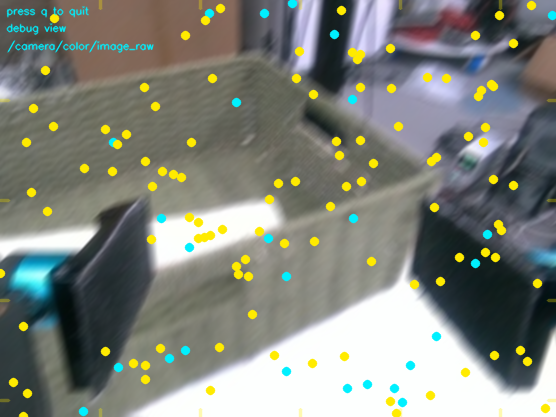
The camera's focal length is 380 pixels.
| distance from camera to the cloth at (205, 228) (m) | 0.345 |
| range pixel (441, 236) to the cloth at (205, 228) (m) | 0.271 |
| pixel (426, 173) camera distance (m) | 0.270 |
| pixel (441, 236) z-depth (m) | 0.096 |
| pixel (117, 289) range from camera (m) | 0.076 |
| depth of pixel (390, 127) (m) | 1.922 |
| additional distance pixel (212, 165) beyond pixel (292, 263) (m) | 0.207 |
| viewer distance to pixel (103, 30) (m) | 1.424 |
